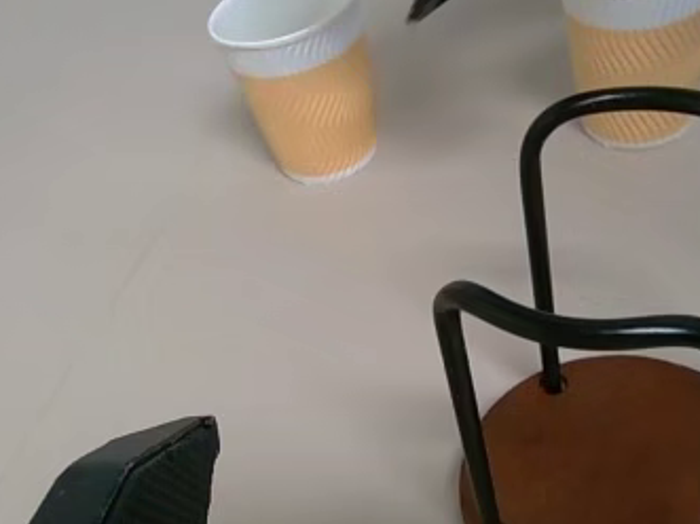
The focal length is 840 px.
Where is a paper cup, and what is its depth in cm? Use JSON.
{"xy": [322, 119], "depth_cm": 37.6}
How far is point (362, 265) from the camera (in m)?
0.35
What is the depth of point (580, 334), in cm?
15.7
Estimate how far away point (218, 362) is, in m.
0.33
